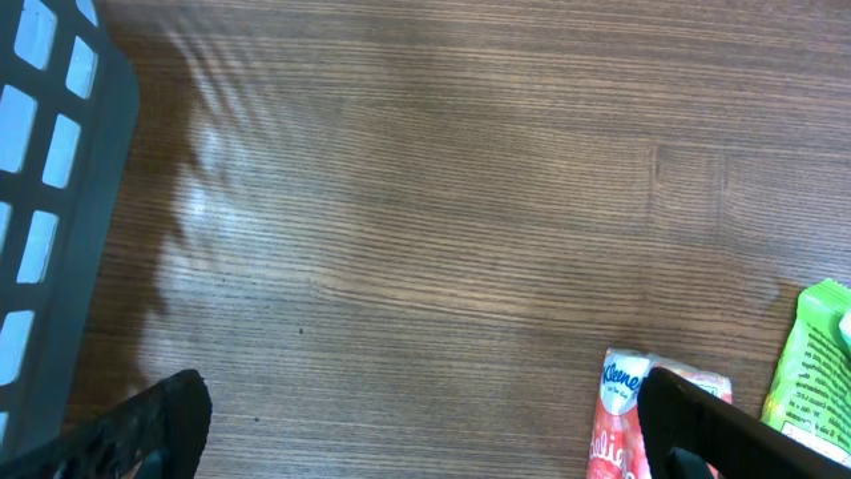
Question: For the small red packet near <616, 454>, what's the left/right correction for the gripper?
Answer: 77 millimeters to the right, approximately.

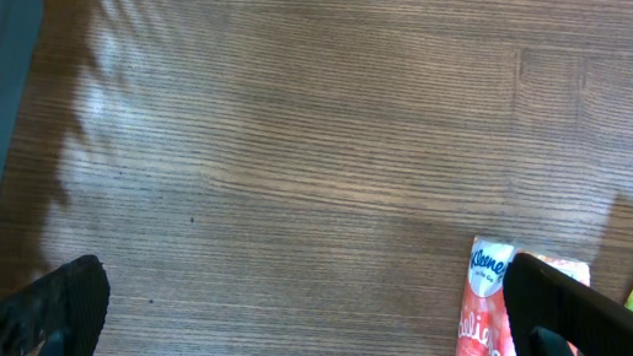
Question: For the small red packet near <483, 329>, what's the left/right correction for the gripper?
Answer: 77 millimeters to the right, approximately.

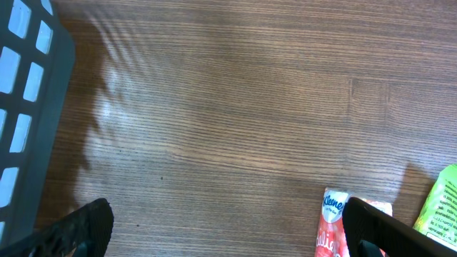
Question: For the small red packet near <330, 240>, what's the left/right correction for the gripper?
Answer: 78 millimeters to the right, approximately.

